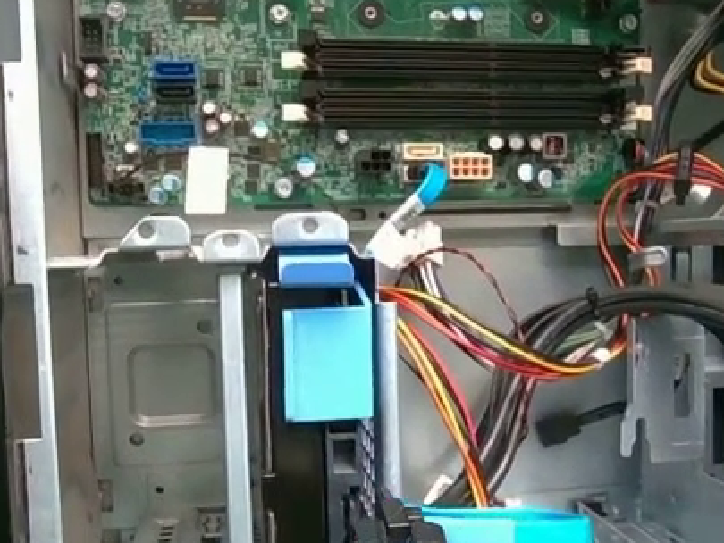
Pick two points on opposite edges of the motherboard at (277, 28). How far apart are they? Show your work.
True size: about 24.1 cm
Edge pixels: (77, 28), (639, 28)
Size in the image = 639 - 77 = 562 px
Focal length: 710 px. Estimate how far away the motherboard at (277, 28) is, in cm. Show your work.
Depth = focal length * true size / size in the image = 710 * 24.1 / 562 = 30.4 cm
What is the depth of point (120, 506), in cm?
30.8
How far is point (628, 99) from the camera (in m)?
0.301
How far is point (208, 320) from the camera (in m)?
0.310
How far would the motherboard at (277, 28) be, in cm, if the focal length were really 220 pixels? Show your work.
Depth = focal length * true size / size in the image = 220 * 24.1 / 562 = 9.4 cm
